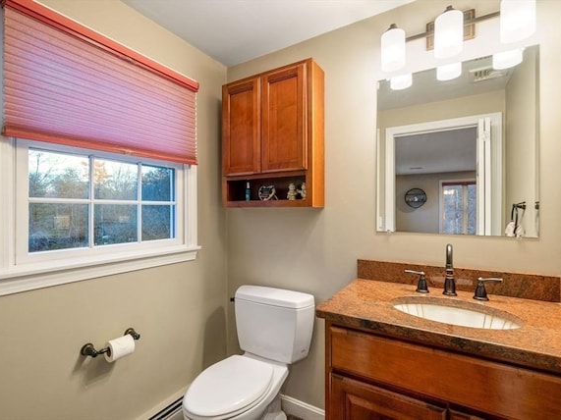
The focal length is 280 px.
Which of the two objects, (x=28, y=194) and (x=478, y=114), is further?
(x=478, y=114)

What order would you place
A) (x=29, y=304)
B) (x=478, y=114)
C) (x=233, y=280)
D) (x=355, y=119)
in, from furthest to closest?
(x=233, y=280)
(x=355, y=119)
(x=478, y=114)
(x=29, y=304)

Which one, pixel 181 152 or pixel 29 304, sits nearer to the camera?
pixel 29 304

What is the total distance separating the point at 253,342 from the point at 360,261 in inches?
31.5

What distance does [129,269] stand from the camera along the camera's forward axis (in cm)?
147

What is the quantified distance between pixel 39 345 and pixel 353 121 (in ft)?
6.05

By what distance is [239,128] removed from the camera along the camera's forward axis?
1.79m

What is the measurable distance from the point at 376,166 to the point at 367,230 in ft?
1.17

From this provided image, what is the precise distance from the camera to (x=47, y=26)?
1.13 metres

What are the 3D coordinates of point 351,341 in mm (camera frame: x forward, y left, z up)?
(1049, -257, -480)

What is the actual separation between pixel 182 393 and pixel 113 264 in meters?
0.98

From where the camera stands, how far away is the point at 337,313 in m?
1.05

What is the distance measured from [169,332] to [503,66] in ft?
7.25

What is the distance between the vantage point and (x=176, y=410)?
1.68 meters

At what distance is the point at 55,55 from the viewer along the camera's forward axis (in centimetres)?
115

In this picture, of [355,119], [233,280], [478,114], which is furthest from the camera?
[233,280]

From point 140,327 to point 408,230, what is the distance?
1.53 meters

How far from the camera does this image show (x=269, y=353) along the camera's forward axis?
1.66 meters

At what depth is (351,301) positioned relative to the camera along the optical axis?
3.86 feet

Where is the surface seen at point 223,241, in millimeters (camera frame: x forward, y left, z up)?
(2103, 429, -238)

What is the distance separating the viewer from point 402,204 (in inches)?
59.8

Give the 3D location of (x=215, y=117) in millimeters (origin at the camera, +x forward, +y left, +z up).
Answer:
(2010, 467, 664)

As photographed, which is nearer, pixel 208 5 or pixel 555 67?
pixel 555 67
